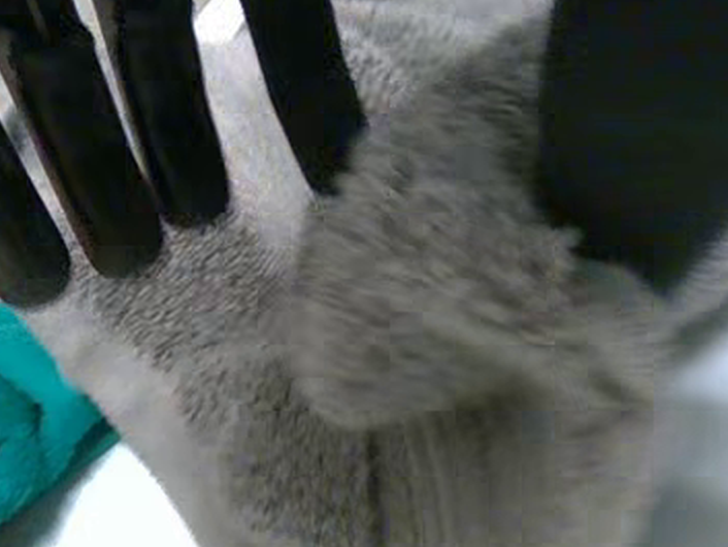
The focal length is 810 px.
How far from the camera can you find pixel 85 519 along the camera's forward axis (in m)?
0.249

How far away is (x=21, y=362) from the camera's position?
265mm

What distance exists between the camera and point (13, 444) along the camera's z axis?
250mm

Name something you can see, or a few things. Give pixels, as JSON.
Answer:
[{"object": "towel", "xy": [423, 434]}]

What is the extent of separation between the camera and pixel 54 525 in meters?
0.257

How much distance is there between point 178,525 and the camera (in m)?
0.221

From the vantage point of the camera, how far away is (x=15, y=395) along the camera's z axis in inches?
10.33
